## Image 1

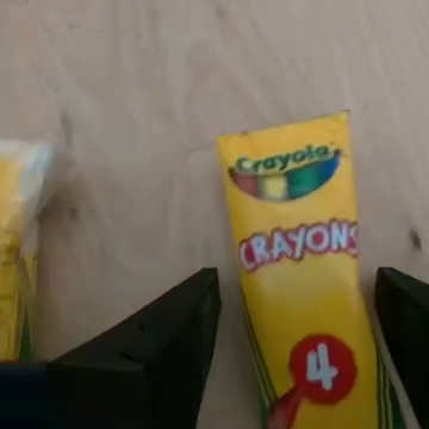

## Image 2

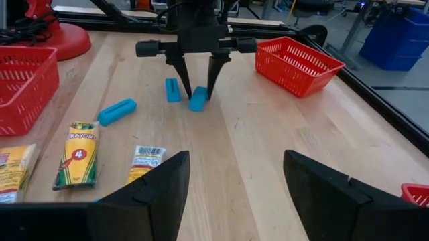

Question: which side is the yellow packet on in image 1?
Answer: Right

